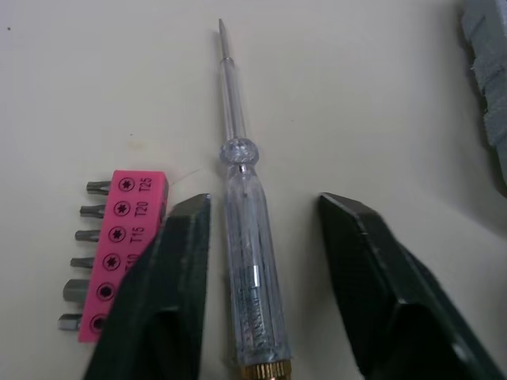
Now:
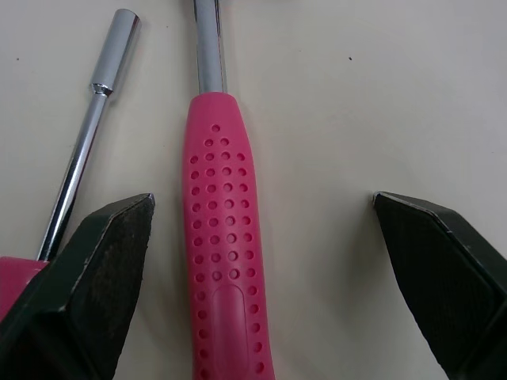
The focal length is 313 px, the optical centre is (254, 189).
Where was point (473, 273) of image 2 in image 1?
on the gripper
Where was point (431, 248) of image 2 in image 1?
on the gripper
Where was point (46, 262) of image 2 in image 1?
on the gripper
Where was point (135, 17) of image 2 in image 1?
out of view
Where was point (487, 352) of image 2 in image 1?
on the gripper
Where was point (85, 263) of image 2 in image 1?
on the gripper
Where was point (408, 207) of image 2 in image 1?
on the gripper
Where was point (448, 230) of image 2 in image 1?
on the gripper
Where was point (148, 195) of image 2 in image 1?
on the gripper
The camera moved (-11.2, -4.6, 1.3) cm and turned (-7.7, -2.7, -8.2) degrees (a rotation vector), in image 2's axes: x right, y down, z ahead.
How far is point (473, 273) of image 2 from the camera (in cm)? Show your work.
Match in image 1: it moves with the camera, so can't triangulate
Depth ~ 5.9 cm
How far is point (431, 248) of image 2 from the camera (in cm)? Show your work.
Match in image 1: it moves with the camera, so can't triangulate
Depth ~ 7.0 cm
